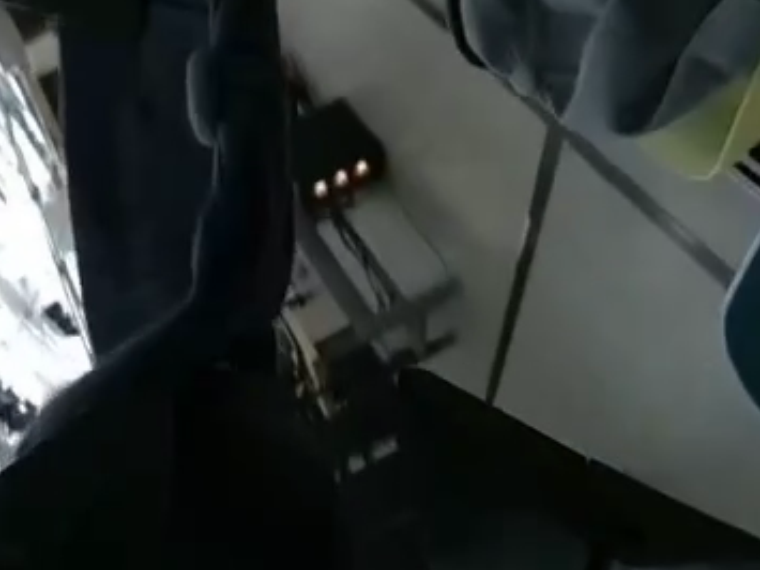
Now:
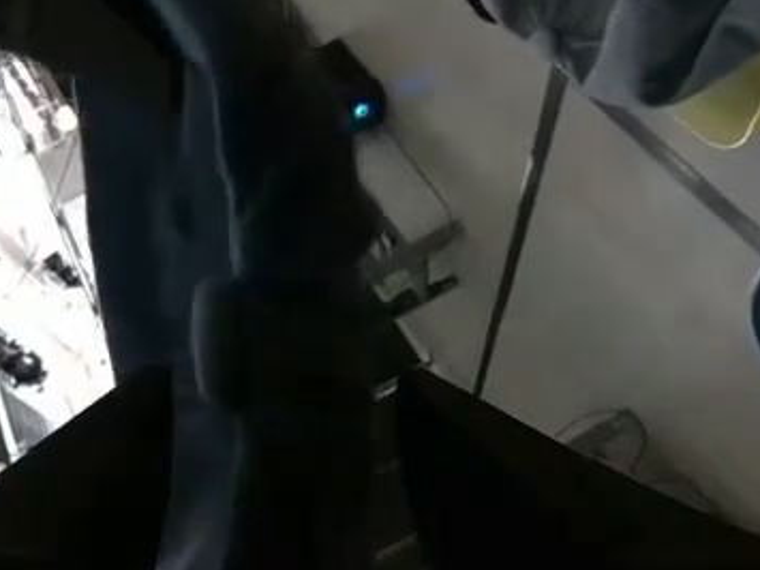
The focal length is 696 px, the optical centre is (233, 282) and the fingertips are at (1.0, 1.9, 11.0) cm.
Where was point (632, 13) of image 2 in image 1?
[604, 46]
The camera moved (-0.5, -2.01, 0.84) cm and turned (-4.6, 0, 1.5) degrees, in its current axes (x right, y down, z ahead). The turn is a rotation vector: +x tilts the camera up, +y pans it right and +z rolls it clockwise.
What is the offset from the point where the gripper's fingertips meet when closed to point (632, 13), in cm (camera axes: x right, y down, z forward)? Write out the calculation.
In image 1: (604, 46)
Lens distortion: small
With the camera's turn undone = (604, 46) rotated by (4.6, 0, -1.5) degrees = (609, -28)
Parallax in y = -28 - 13 = -41 px
Pixels from centre = -28 - 282 = -310 px
Depth = (focal length × move down - pixels from centre × move ahead) / parallax = (696 × (-2.01) - (-310) × 0.84) / (-41) = (-1398.96 - (-260.4)) / (-41) = -1138.56 / (-41) = 27.8 cm
Right of the camera ≈ 16.2 cm
Down from the camera ≈ -10.9 cm
From the fingertips = (right, down, depth) - fingertips = (16.2, -10.9, 27.8) - (1.0, 1.9, 11.0) = (15.2, -12.8, 16.8) cm
Is that point where the fingertips would close? no
